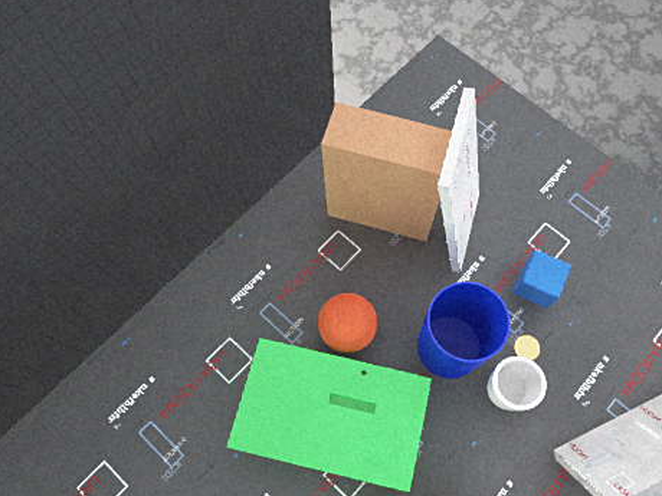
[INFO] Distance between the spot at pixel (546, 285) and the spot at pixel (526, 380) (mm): 94
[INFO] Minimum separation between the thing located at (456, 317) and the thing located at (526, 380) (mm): 12
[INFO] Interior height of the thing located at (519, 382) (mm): 38
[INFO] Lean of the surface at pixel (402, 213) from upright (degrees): 0
